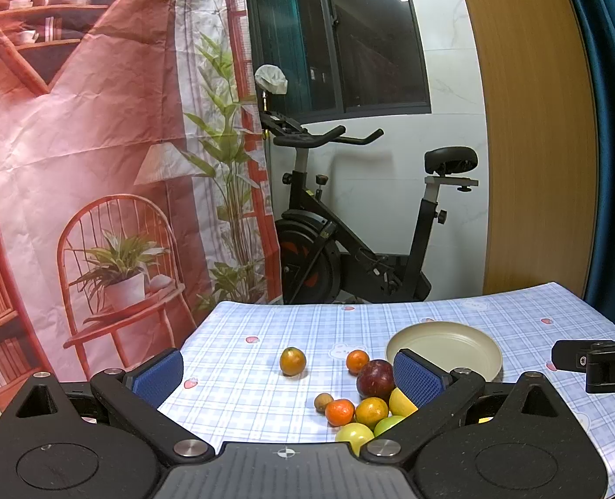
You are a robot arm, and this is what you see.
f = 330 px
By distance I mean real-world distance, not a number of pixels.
<question>Next, the distance between the spot at pixel (278, 171) and the spot at pixel (444, 112).</question>
<answer>roughly 927 mm</answer>
<question>how far away is the spot at pixel (418, 233) from the spot at pixel (174, 58)</question>
<answer>I get 1064 mm.</answer>
<question>Which one is farther, camera-wise: the spot at pixel (278, 171) or the spot at pixel (418, 233)?</question>
<answer>Farther: the spot at pixel (278, 171)</answer>
<question>Which sits closer to the camera, the spot at pixel (174, 58) or the spot at pixel (457, 494), in this frame?</question>
<answer>That would be the spot at pixel (457, 494).</answer>
<question>The spot at pixel (444, 112) farther than the spot at pixel (141, 173) by?</question>
<answer>Roughly 371 mm.</answer>
<question>In this picture, how far from the camera is the spot at pixel (227, 240)?</question>
<answer>Somewhere near 1183 mm.</answer>
<question>Report the point-to-point distance between the spot at pixel (457, 494) and the spot at pixel (141, 173).</question>
<answer>Somewhere around 1002 mm.</answer>
